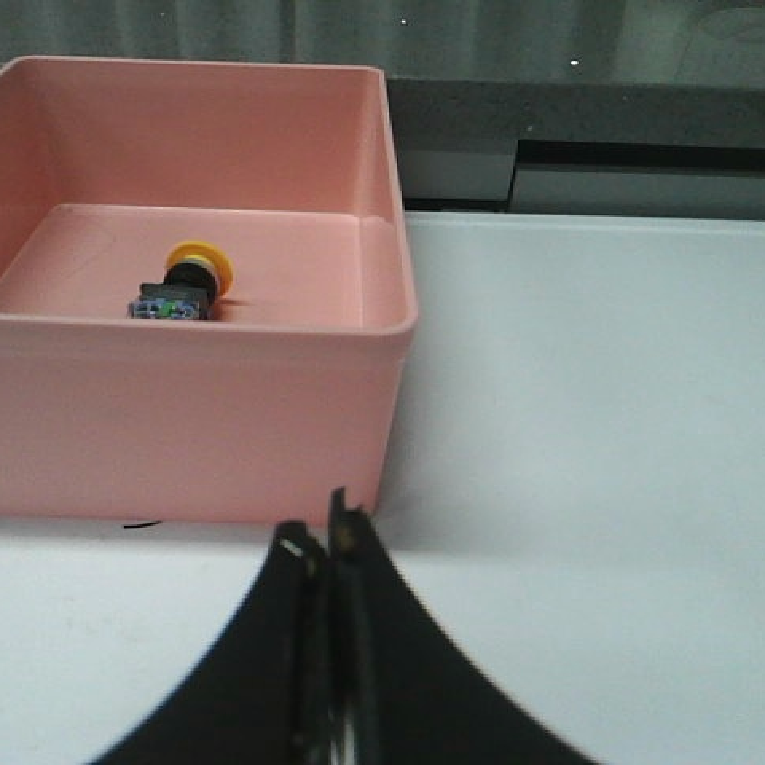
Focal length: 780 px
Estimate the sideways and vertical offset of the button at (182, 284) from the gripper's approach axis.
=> left 73 millimeters and down 35 millimeters
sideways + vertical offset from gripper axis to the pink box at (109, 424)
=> left 76 millimeters and down 48 millimeters
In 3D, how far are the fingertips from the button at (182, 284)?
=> 316 millimeters
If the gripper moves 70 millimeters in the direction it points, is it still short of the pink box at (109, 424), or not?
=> yes
